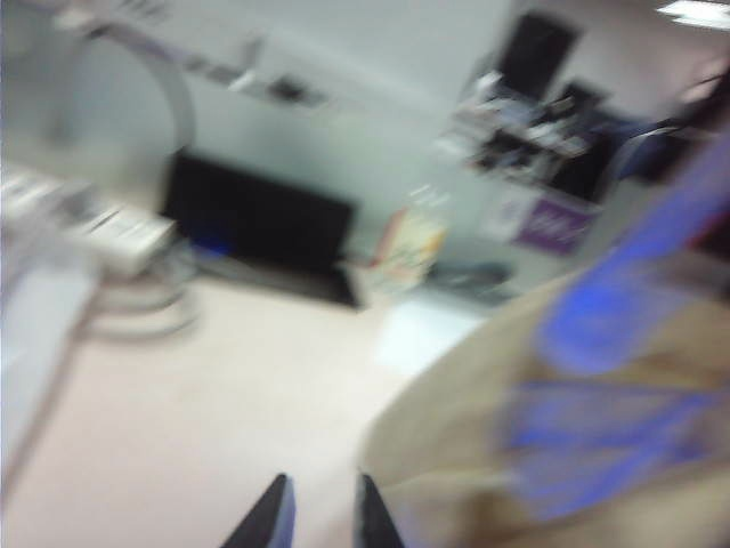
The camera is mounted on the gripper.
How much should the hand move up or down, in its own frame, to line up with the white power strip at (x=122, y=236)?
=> Down by 11.6cm.
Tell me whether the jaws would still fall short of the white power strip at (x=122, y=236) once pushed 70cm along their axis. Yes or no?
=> No.
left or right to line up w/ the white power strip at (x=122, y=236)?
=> Left.
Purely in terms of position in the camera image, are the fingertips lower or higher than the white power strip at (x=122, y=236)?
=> Lower.
